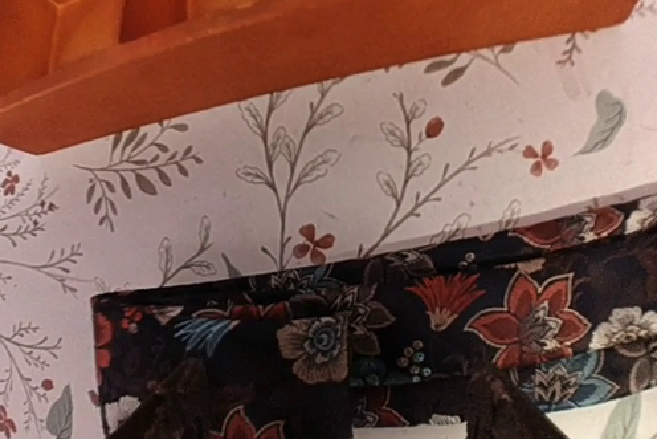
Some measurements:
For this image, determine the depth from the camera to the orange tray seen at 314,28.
13.0 centimetres.

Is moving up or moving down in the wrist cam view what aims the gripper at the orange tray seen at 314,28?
Camera frame says up.

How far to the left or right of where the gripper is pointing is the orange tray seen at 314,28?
Roughly 0.7 centimetres to the left for the orange tray seen at 314,28.

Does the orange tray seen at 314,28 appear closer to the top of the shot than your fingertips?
Yes.

